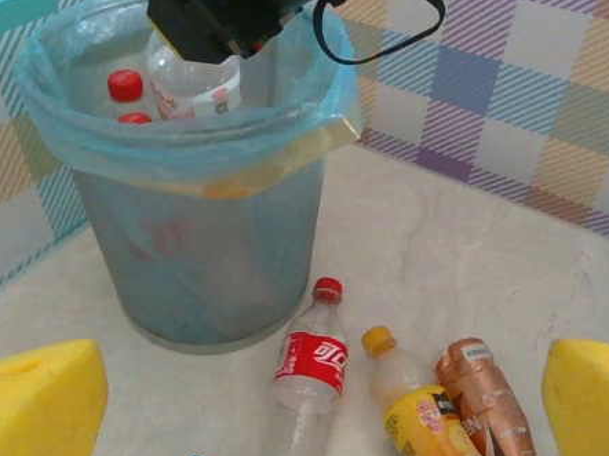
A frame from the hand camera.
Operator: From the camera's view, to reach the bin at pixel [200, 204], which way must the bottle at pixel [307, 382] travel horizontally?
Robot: left
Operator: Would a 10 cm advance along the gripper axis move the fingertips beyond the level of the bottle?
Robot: no
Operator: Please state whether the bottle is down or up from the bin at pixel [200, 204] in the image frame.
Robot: down
